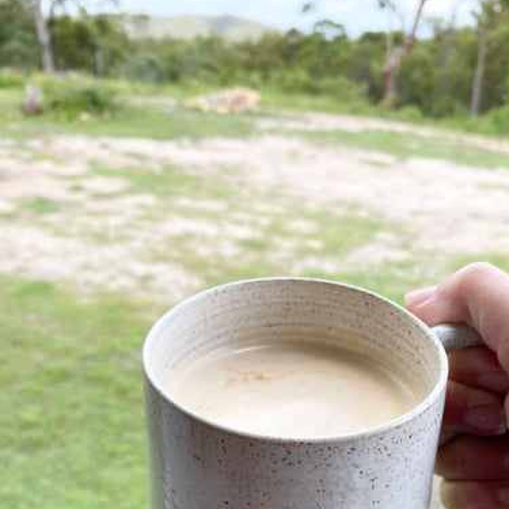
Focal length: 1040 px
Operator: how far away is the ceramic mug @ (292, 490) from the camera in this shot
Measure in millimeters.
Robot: 288 mm
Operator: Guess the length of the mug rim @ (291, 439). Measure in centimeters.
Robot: 8.8 cm
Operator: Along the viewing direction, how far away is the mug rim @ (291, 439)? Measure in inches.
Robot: 11.1 in
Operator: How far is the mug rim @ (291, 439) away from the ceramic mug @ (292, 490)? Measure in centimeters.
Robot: 1.6 cm
